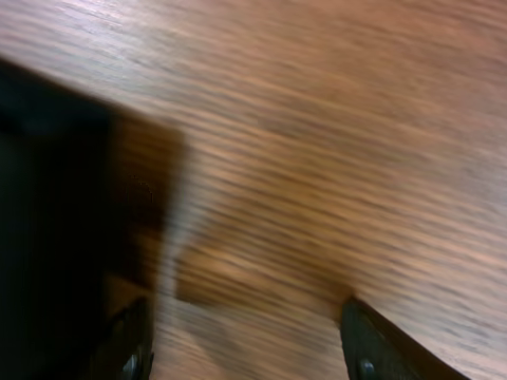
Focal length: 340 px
In the wrist camera view, aligning the jaws with the black garment at [17, 220] takes a move of 7.3 cm to the left and 1.9 cm up.
The approach depth from the fingertips to the black garment at [17, 220] is about 1.9 cm.
